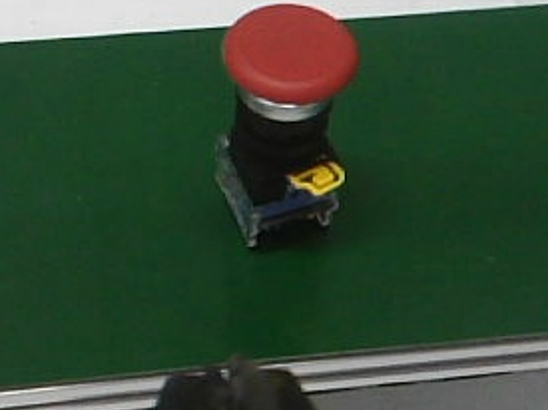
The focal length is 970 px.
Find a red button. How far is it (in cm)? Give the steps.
Pixel: (289, 52)
Edges: (224, 54), (357, 54)
Size in the image = 357 - 224 = 133 px
Physical size ≈ 3.7 cm
Depth = focal length · physical size / size in the image = 970 · 3.7 / 133 = 27.0 cm
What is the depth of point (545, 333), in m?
0.30
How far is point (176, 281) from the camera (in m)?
0.31
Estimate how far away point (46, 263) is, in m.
0.32
